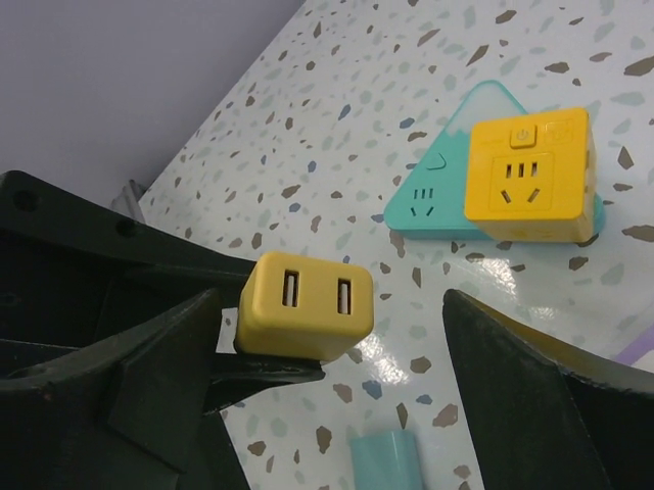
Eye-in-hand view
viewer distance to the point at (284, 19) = 64.9cm
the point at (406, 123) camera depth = 39.5cm
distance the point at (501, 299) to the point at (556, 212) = 9.9cm
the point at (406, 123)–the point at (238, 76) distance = 39.3cm
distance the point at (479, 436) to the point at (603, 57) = 32.7cm
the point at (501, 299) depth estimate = 28.1cm
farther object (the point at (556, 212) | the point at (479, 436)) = the point at (556, 212)
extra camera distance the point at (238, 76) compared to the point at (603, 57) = 35.9cm
